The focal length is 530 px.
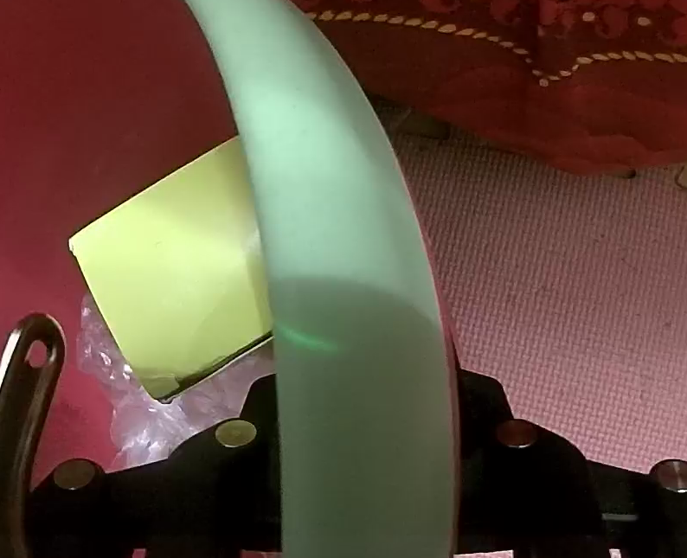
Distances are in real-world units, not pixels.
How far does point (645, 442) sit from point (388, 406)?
0.20 m

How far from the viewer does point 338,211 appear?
78mm

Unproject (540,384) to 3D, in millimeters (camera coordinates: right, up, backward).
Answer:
(89, -52, -233)

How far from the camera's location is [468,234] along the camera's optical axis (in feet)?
0.82

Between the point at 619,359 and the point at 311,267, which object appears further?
the point at 619,359

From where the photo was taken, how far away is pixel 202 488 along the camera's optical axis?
0.08m

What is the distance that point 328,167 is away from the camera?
0.262 ft

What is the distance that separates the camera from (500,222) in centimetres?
24.5

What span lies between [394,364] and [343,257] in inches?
0.66

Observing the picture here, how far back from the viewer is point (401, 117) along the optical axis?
26.4cm

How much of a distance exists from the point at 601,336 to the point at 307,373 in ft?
0.64

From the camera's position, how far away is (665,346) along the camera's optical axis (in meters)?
0.21

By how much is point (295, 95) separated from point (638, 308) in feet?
0.66

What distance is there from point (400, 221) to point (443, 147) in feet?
0.62

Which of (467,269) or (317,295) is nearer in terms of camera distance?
(317,295)

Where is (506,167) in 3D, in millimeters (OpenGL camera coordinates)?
(79, 53, -245)

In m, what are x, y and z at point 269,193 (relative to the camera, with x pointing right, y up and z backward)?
(-0.011, 0.013, -0.080)

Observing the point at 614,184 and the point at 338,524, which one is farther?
the point at 614,184

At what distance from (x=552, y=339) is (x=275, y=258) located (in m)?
0.19

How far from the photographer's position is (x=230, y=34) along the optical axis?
0.285 feet

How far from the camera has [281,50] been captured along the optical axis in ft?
0.28
